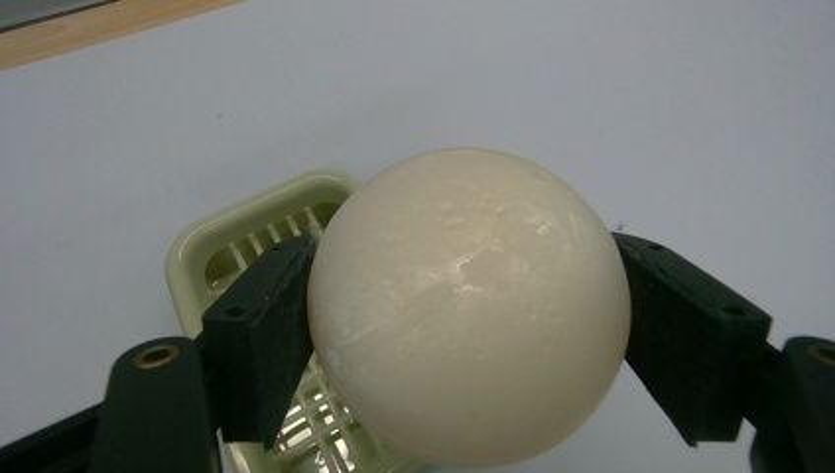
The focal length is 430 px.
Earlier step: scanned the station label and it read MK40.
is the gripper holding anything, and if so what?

Yes, it's holding a smooth, round off-white object between its two fingers.

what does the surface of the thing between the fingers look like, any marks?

It's slightly mottled with some faint scuffs and a few shiny spots.

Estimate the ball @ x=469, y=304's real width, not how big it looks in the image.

6.1 centimetres

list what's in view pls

round off-white object, green slotted dish, black gripper, pale tabletop

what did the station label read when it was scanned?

The station label read MK40.

